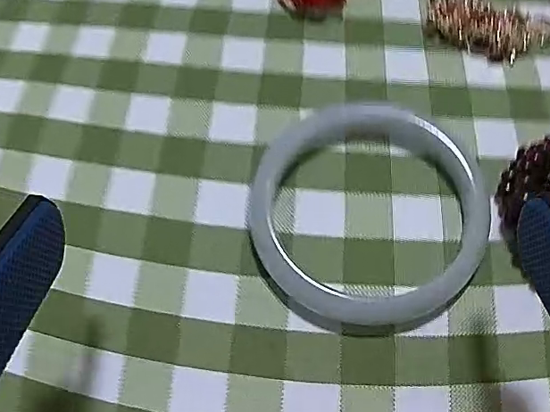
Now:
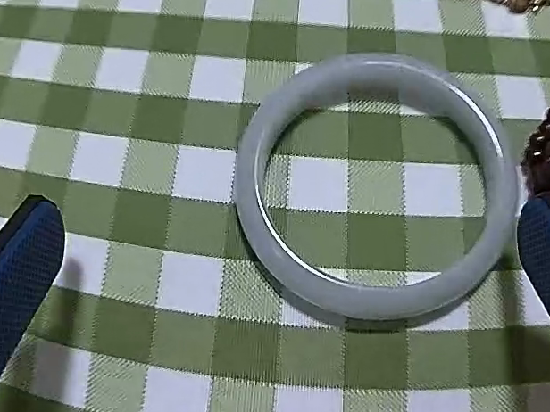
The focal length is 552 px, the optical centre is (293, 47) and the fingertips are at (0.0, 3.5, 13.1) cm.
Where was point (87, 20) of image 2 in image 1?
[115, 68]
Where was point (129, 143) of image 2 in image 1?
[157, 177]
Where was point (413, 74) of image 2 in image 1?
[402, 119]
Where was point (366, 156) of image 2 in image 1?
[360, 190]
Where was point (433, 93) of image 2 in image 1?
[419, 135]
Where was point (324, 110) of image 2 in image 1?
[325, 151]
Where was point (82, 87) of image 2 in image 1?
[113, 129]
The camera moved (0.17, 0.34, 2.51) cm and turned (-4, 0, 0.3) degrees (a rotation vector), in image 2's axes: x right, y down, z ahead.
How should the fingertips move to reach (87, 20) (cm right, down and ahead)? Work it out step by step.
Match in image 1: (115, 68)
Lens distortion: too large to triangulate
Estimated depth ≈ 16.7 cm
Right of the camera ≈ -6.6 cm
Down from the camera ≈ -0.9 cm
Offset = (right, down, depth) - fingertips = (-6.6, -0.9, 16.7) - (0.0, 3.5, 13.1) = (-6.6, -4.4, 3.6) cm
Is that point where the fingertips would close? no
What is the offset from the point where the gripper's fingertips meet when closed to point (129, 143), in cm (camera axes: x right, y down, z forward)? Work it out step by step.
Match in image 1: (157, 177)
Lens distortion: small
With the camera's turn undone = (157, 177) rotated by (4, 0, -0.3) degrees = (159, 138)
Shift in x = 159 - 129 = 30 px
Pixels from centre = 159 - 293 = -134 px
Depth = (focal length · move right - pixels from centre · move ahead) / shift = (552 · 0.17 - (-134) · 2.51) / 30 = (93.84 - (-336.34)) / 30 = 430.18 / 30 = 14.3 cm
Right of the camera ≈ -4.4 cm
Down from the camera ≈ 2.6 cm
Offset = (right, down, depth) - fingertips = (-4.4, 2.6, 14.3) - (0.0, 3.5, 13.1) = (-4.4, -0.9, 1.2) cm
Is that point where the fingertips would close? maybe
